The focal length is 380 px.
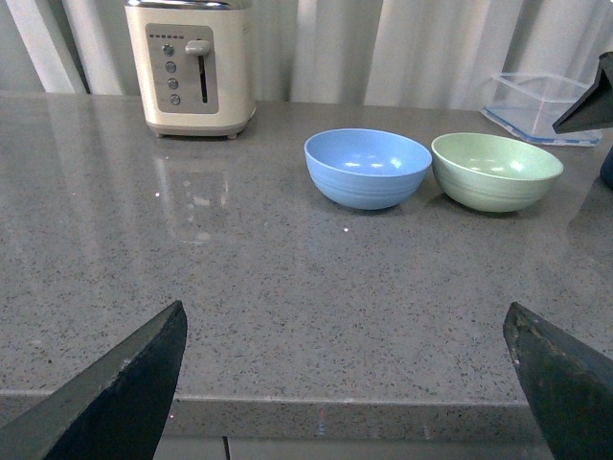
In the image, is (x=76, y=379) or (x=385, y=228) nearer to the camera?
(x=76, y=379)

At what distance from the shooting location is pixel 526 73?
2.495 feet

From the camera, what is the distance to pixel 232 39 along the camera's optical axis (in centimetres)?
49.8

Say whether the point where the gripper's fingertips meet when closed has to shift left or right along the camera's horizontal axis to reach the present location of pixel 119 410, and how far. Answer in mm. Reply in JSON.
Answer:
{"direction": "left", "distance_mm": 44}

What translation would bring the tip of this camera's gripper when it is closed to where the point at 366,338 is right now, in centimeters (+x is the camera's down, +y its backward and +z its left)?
(4.9, -15.9, -3.2)

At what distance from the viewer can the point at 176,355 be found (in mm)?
93

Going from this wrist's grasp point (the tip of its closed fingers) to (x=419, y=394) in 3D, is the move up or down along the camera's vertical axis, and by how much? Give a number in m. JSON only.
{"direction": "down", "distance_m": 0.073}

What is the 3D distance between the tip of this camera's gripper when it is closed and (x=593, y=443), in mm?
58

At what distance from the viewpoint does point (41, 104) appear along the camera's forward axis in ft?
2.337

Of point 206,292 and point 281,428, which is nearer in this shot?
point 281,428

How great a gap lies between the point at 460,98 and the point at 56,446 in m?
0.873

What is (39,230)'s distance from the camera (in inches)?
14.04

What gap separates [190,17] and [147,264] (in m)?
0.332

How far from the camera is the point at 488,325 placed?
27.7cm

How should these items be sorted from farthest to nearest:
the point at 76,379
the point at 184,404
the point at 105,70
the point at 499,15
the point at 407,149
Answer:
the point at 105,70
the point at 499,15
the point at 407,149
the point at 184,404
the point at 76,379

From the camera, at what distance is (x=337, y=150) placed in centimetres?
45.7

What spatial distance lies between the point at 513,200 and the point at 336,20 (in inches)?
20.36

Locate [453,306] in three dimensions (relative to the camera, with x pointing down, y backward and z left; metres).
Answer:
(0.054, -0.293, -0.113)

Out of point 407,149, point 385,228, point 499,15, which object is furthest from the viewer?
point 499,15

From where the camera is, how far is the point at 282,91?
0.805 metres

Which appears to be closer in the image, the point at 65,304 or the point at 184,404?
the point at 184,404

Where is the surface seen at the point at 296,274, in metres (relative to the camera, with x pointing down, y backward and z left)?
(0.032, -0.316, 0.008)

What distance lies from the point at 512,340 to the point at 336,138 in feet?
1.264

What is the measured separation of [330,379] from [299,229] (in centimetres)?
17.2

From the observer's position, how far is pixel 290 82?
0.794m

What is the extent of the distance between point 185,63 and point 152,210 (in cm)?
22.4

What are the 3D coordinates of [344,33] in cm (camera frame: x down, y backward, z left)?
(-38.6, -72.4, -7.2)
